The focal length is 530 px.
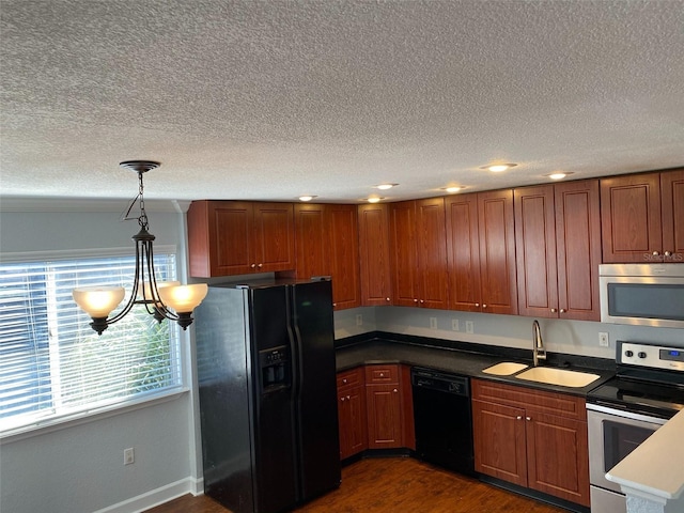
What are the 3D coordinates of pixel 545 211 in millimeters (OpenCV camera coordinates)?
(1453, -324, 3762)

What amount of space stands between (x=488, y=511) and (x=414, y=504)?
51 centimetres

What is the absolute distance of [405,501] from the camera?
12.3ft

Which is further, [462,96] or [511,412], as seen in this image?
[511,412]

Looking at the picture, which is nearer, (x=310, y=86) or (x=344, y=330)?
(x=310, y=86)

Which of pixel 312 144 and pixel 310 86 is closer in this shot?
pixel 310 86

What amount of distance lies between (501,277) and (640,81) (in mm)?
2869

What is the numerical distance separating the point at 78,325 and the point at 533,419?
3.16m

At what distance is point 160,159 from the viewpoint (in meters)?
2.02

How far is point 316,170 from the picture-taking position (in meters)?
2.51

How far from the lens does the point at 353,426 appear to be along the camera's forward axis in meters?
4.41

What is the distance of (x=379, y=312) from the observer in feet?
17.7

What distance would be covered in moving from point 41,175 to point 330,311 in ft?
7.41

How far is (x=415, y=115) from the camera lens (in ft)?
5.05

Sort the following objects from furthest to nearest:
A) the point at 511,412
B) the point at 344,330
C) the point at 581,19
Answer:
1. the point at 344,330
2. the point at 511,412
3. the point at 581,19

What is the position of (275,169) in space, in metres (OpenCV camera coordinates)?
(-0.30, -0.40, 2.39)

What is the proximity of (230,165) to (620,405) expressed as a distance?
264 centimetres

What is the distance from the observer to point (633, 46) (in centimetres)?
104

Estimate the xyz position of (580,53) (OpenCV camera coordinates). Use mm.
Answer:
(487, -413, 1074)

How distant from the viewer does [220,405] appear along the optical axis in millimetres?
3846

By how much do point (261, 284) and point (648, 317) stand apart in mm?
2536

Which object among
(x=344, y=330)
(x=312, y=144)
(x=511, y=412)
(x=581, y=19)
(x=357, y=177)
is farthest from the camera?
(x=344, y=330)

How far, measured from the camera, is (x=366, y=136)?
1789 millimetres
